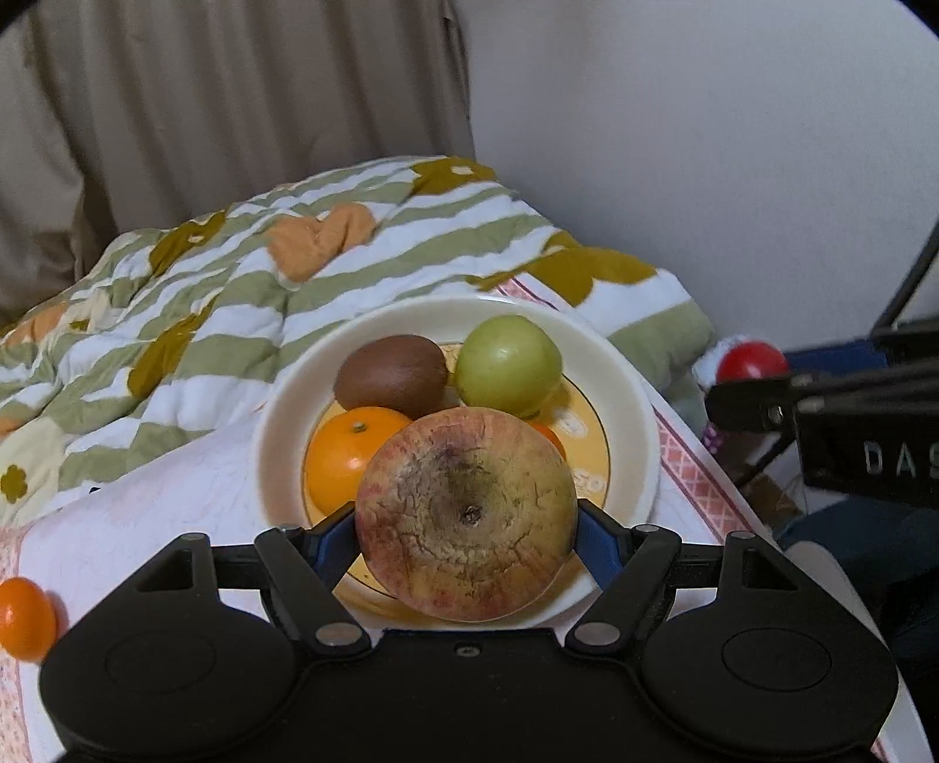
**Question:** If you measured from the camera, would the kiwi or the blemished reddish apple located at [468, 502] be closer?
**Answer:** the blemished reddish apple

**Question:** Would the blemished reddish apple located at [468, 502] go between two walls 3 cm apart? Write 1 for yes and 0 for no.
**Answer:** 0

